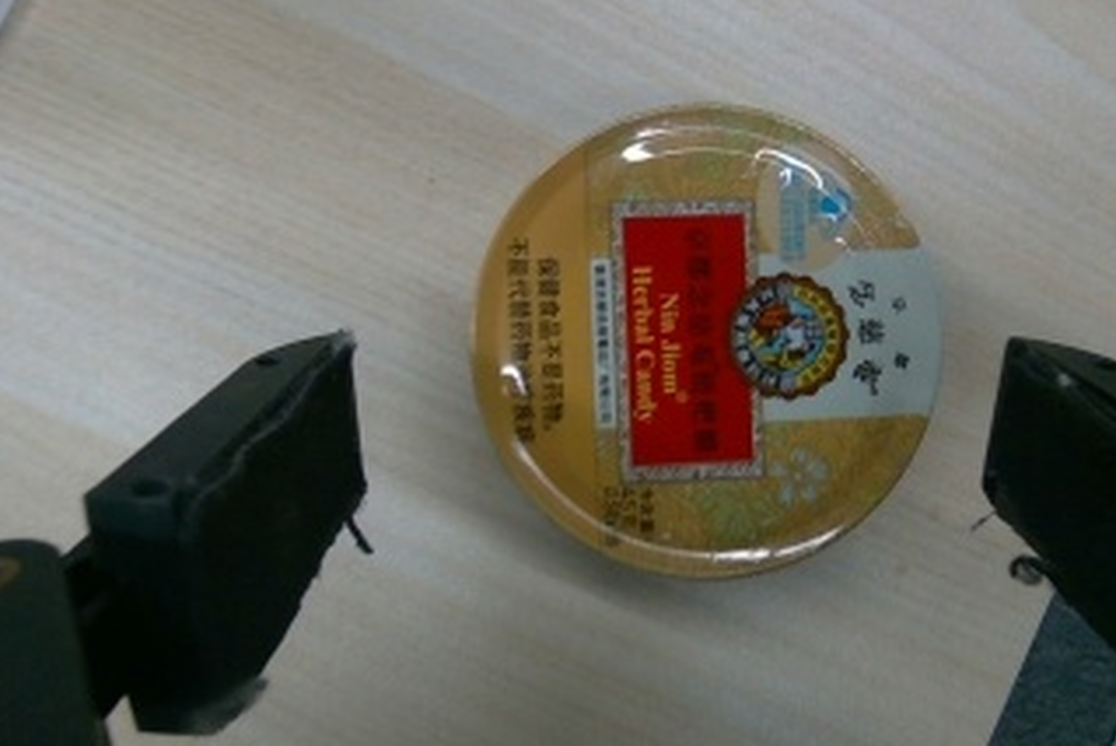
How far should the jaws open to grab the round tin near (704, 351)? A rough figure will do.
Best guess: 7 cm.
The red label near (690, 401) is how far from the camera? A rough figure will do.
Estimated at 11 cm.
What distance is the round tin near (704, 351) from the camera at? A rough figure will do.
Its depth is about 11 cm.
